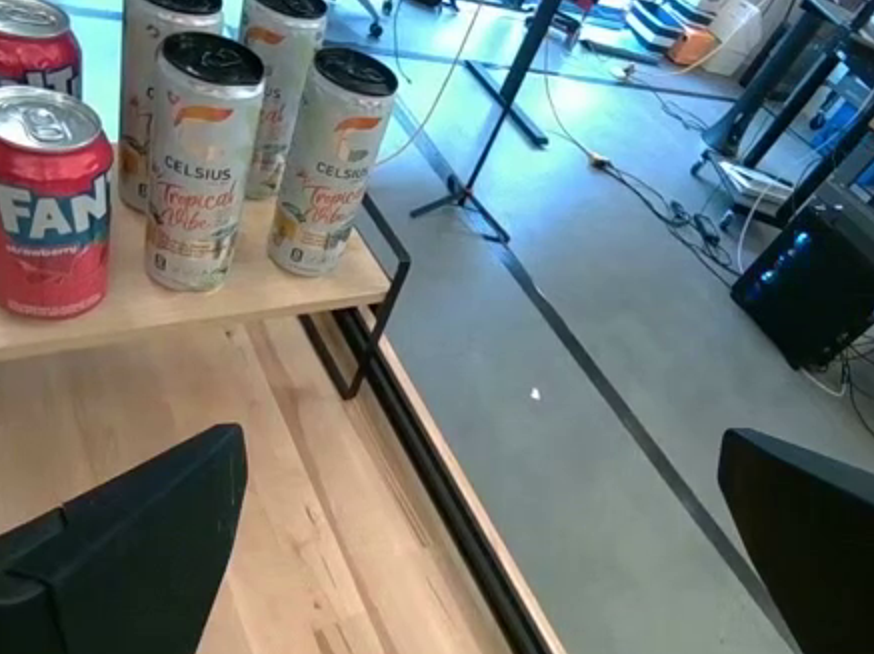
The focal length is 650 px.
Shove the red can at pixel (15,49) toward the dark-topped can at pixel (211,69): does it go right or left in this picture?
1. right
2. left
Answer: 1.
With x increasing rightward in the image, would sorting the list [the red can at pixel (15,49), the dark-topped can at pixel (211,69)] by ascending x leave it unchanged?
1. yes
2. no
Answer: 1.
